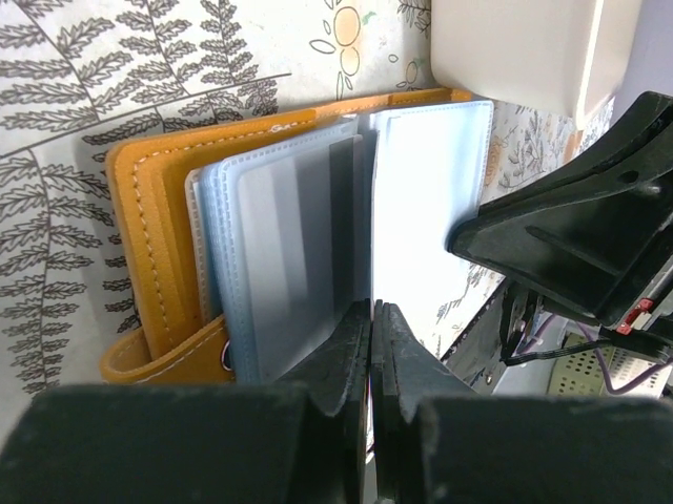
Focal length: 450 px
[INFO] nearer to lens (point 119,328 / point 366,30): Point 119,328.
[INFO] depth at point 491,55: 0.153 meters.
[INFO] 3D dist point 388,245 to point 119,328: 0.093 meters.
[INFO] less depth (point 230,247 vs point 409,183): Point 230,247.
